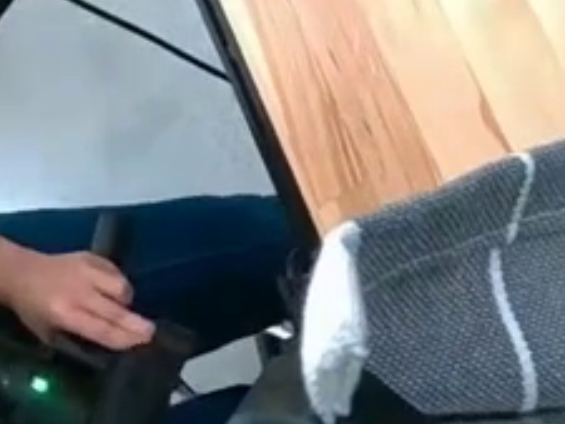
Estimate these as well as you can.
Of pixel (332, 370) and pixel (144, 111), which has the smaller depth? pixel (332, 370)
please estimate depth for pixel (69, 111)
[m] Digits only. 1.86
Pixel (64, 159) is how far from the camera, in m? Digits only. 1.88
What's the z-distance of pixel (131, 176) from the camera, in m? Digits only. 1.72
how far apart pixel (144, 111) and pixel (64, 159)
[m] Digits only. 0.30
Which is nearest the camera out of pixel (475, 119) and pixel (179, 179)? pixel (475, 119)
